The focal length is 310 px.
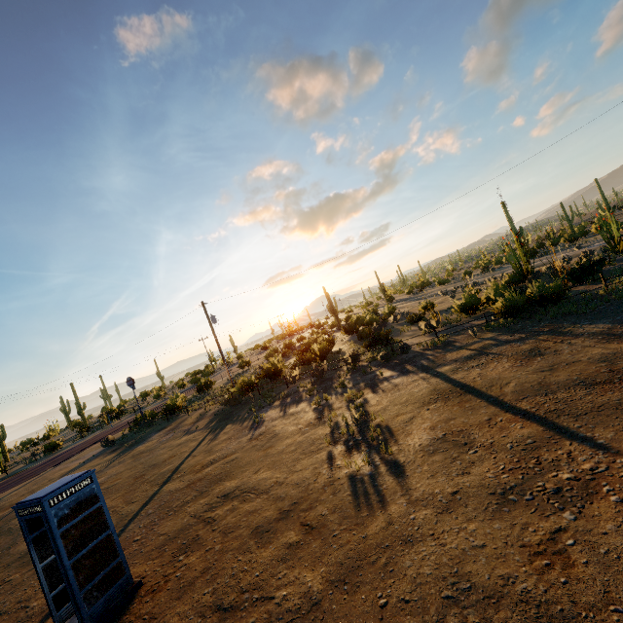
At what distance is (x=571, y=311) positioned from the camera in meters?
14.4

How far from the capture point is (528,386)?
347 inches

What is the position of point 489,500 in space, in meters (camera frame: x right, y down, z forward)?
(3.03, 3.23, 5.31)

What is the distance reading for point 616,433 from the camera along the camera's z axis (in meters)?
5.73

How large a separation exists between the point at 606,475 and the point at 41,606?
39.7 feet

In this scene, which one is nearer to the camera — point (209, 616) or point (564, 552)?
point (564, 552)

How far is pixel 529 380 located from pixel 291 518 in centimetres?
768

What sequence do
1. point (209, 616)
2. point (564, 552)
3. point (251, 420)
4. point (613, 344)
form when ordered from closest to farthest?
point (564, 552) → point (209, 616) → point (613, 344) → point (251, 420)

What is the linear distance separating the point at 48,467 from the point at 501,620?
111 ft

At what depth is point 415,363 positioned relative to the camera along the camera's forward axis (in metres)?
15.7

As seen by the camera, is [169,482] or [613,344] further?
[169,482]

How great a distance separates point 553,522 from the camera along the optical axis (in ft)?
14.7

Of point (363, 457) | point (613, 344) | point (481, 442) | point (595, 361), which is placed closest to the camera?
point (481, 442)

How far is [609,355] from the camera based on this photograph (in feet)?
29.1

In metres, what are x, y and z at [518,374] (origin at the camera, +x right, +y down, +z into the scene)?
(6.58, 2.00, 9.91)

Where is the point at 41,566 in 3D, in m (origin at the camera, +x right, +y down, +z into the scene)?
(-5.35, 5.04, 6.16)

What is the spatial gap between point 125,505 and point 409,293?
2939 inches

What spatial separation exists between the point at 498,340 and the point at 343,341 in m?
22.6

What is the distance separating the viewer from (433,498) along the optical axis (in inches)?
231

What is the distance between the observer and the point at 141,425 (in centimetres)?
2766

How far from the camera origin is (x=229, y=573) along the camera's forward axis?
5.98 metres

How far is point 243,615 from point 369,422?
6.56 metres

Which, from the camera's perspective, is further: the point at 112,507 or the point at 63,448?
the point at 63,448
